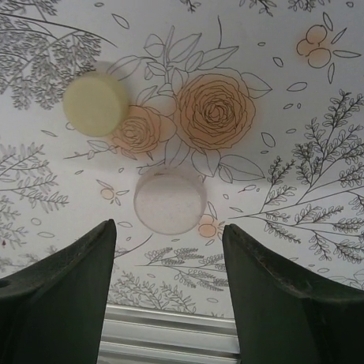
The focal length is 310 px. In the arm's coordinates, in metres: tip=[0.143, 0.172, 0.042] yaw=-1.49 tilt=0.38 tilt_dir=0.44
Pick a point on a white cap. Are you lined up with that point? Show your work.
White cap: at (169, 203)
Going straight down, the gripper lands at: (174, 204)
Error right in the image ≈ -0.003 m
Error up in the image ≈ -0.001 m
Image right, in the arm's axes = (cos(yaw), sin(yaw)) = (cos(-1.49), sin(-1.49)) = (0.081, -0.997)
Image up, in the arm's axes = (-sin(yaw), cos(yaw)) = (0.997, 0.081)
Move = error right · image right + error up · image up = -0.003 · (0.081, -0.997) + (-0.001) · (0.997, 0.081) = (-0.001, 0.003) m
New position = tip + move = (0.143, 0.172) + (-0.001, 0.003) = (0.142, 0.175) m
Length of the move = √((-0.001)² + 0.003²) = 0.003 m
Lined up (within 0.02 m)? 0.003 < 0.02, so yes
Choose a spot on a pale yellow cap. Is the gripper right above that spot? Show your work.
Pale yellow cap: at (95, 103)
Going straight down, the gripper lands at: (174, 204)
Error right in the image ≈ -0.038 m
Error up in the image ≈ 0.053 m
Image right, in the arm's axes = (cos(yaw), sin(yaw)) = (cos(-1.49), sin(-1.49)) = (0.081, -0.997)
Image up, in the arm's axes = (-sin(yaw), cos(yaw)) = (0.997, 0.081)
Move = error right · image right + error up · image up = -0.038 · (0.081, -0.997) + 0.053 · (0.997, 0.081) = (0.050, 0.042) m
New position = tip + move = (0.143, 0.172) + (0.050, 0.042) = (0.193, 0.214) m
Length of the move = √(0.050² + 0.042²) = 0.065 m
Lined up (within 0.02 m)? 0.065 ≥ 0.02, so no
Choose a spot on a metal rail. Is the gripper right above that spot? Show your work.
Metal rail: at (171, 340)
Going straight down, the gripper lands at: (174, 204)
Error right in the image ≈ -0.005 m
Error up in the image ≈ -0.138 m
Image right, in the arm's axes = (cos(yaw), sin(yaw)) = (cos(-1.49), sin(-1.49)) = (0.081, -0.997)
Image up, in the arm's axes = (-sin(yaw), cos(yaw)) = (0.997, 0.081)
Move = error right · image right + error up · image up = -0.005 · (0.081, -0.997) + (-0.138) · (0.997, 0.081) = (-0.138, -0.006) m
New position = tip + move = (0.143, 0.172) + (-0.138, -0.006) = (0.005, 0.166) m
Length of the move = √((-0.138)² + (-0.006)²) = 0.138 m
Lined up (within 0.02 m)? 0.138 ≥ 0.02, so no
